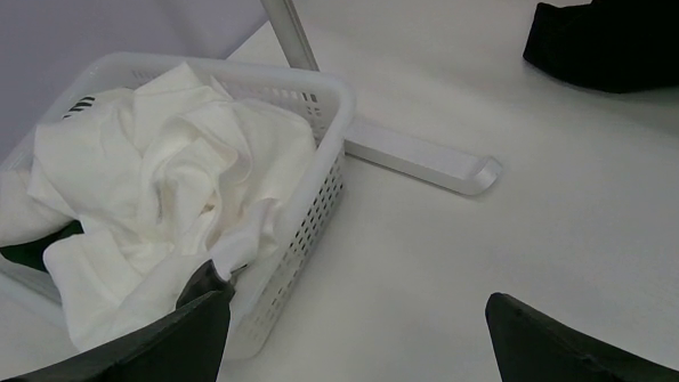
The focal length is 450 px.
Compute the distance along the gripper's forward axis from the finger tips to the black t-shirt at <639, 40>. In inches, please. 11.5 inches
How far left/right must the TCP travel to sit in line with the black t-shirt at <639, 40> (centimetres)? right: 22.9 centimetres
